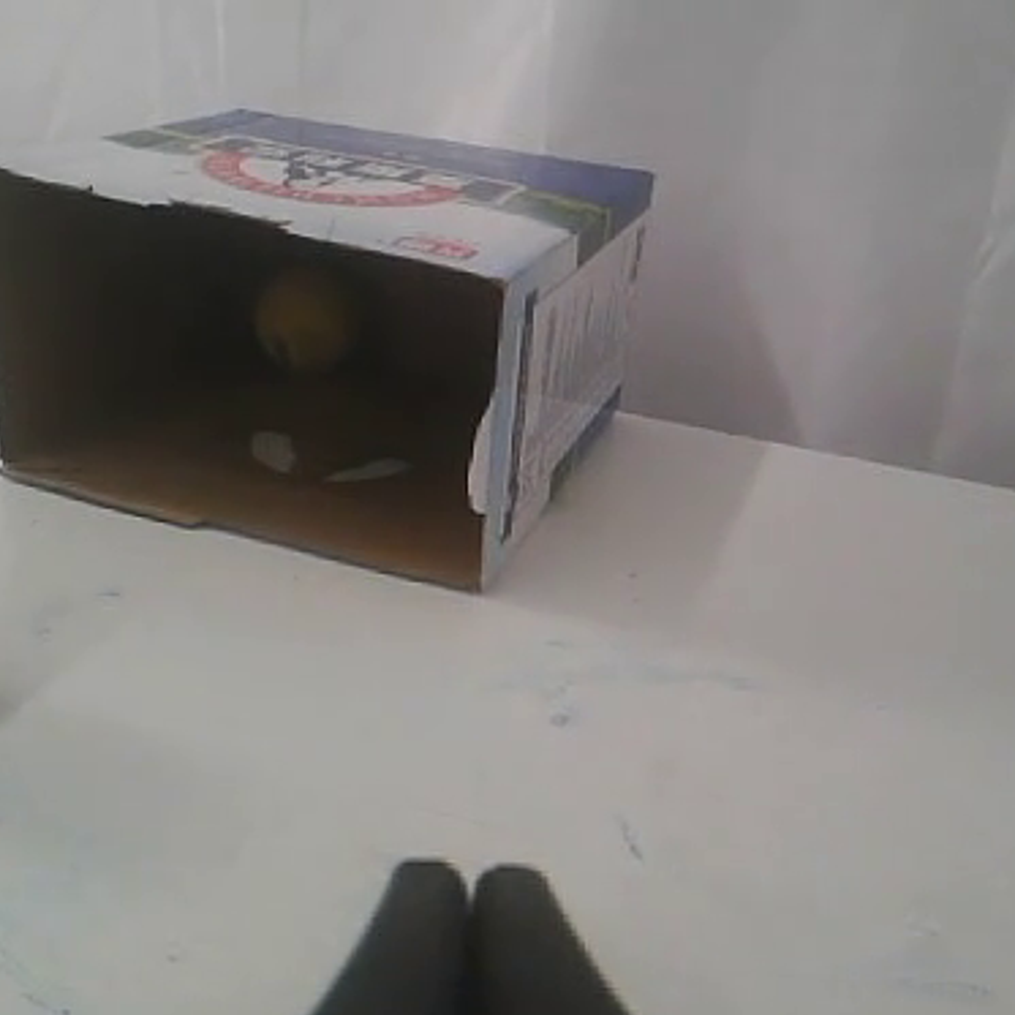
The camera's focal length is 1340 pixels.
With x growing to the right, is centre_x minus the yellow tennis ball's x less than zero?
no

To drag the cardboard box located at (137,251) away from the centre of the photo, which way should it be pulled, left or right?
left

